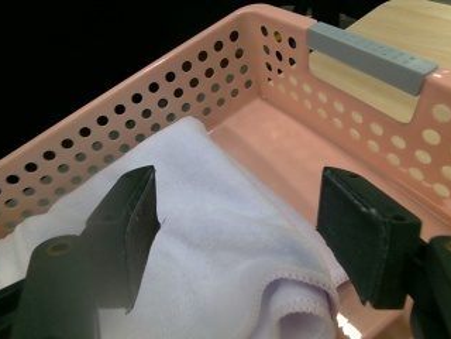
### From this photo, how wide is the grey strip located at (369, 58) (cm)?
1.7cm

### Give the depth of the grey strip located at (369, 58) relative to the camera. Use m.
0.169m

